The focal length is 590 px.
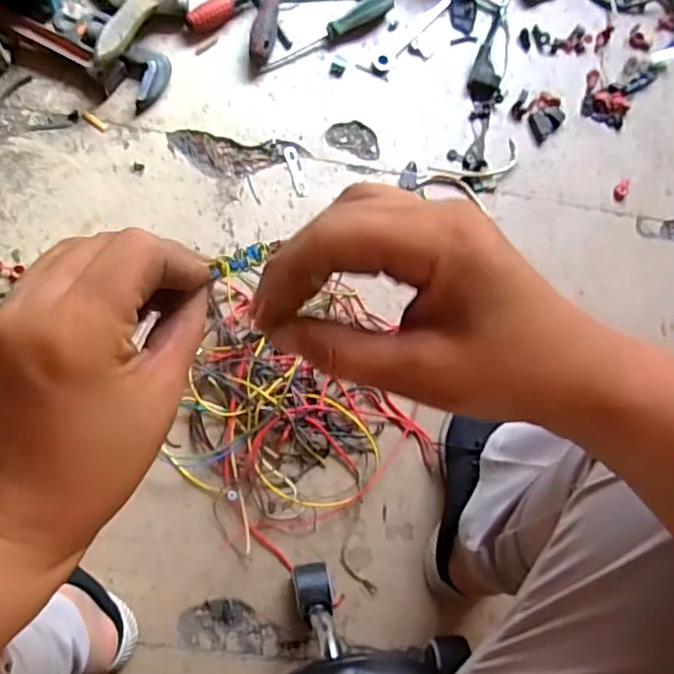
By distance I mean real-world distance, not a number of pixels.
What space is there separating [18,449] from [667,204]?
881 mm

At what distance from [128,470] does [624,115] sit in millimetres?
863

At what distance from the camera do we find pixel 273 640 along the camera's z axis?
25.55 inches

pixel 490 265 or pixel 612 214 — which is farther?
pixel 612 214

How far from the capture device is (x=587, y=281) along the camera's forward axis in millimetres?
806

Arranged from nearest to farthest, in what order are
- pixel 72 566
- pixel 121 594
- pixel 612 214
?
1. pixel 72 566
2. pixel 121 594
3. pixel 612 214

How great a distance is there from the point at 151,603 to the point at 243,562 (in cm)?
11.3

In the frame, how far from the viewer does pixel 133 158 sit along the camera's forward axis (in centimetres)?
71.7

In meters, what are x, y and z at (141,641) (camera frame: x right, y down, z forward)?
(-0.217, 0.336, 0.619)

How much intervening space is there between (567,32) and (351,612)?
2.650 ft

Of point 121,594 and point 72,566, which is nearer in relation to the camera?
point 72,566

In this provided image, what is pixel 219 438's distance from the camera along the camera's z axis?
2.193ft

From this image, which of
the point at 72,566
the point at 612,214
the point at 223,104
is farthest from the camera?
the point at 612,214

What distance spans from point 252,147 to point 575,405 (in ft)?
2.051

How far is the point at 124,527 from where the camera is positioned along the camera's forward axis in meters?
0.640

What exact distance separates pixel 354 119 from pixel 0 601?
71.7cm

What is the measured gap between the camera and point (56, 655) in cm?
42.8

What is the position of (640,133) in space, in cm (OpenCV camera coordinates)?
(40.9, -27.5, 86.4)

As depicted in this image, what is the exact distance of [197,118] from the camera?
0.742 meters

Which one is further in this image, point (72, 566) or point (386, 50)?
point (386, 50)

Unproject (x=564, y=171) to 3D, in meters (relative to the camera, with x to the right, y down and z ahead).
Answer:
(0.297, -0.217, 0.829)

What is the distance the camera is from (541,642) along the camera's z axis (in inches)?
14.73

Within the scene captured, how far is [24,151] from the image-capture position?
695 mm
